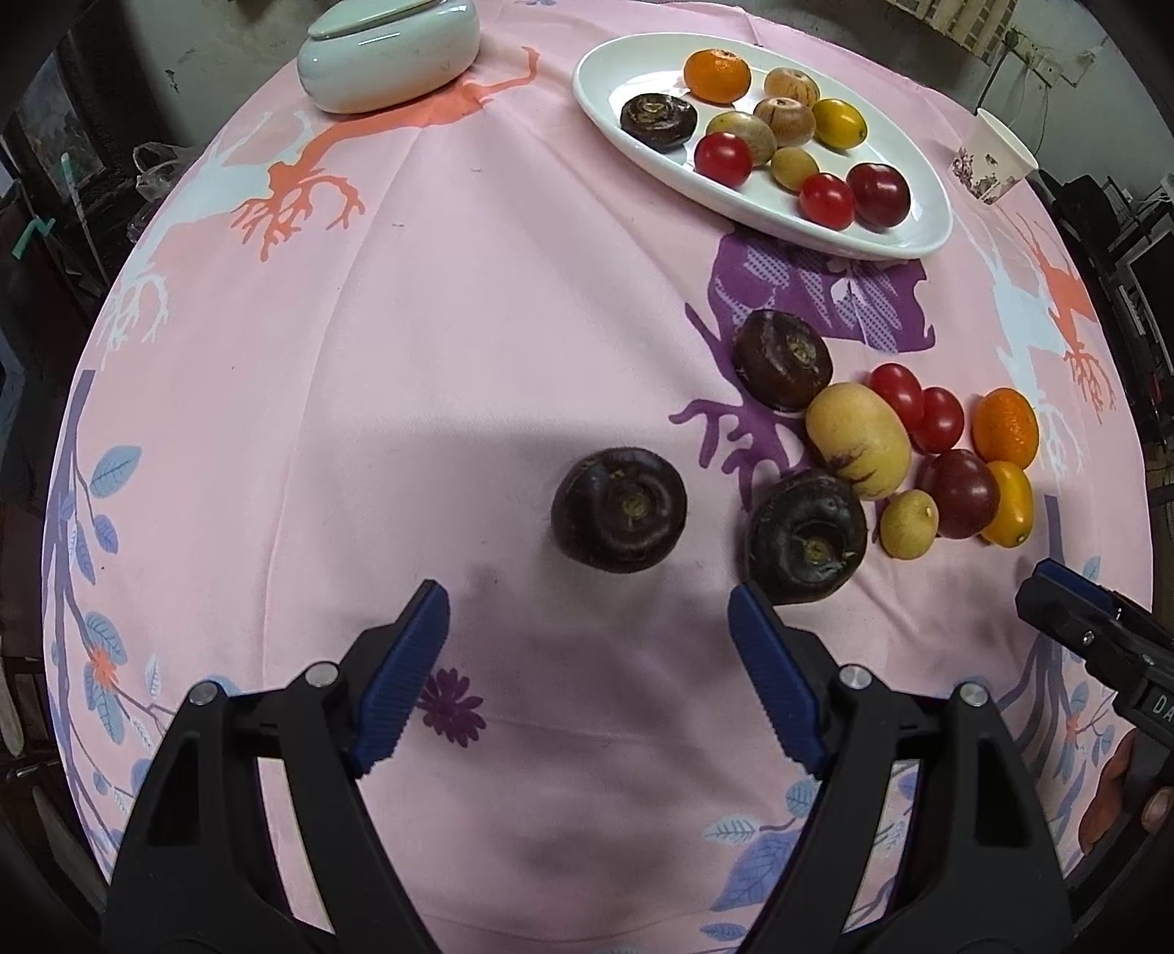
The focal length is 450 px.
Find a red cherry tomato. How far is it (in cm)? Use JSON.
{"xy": [825, 197], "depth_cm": 17.4}
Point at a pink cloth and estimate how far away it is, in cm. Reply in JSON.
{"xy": [356, 352], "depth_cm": 16.4}
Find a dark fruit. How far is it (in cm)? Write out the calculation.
Location: (617, 511)
Endpoints: (558, 488), (682, 529)
Size in the image = sqrt((682 - 558)**2 + (529 - 488)**2) = 131 px
Actual size ~ 4.2 cm
Distance = focal length * actual size / size in the image = 450 * 4.2 / 131 = 14.4 cm
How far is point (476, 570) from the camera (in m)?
0.15
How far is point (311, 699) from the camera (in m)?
0.06
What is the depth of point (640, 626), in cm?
14.6
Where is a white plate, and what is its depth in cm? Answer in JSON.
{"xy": [609, 87], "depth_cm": 21.0}
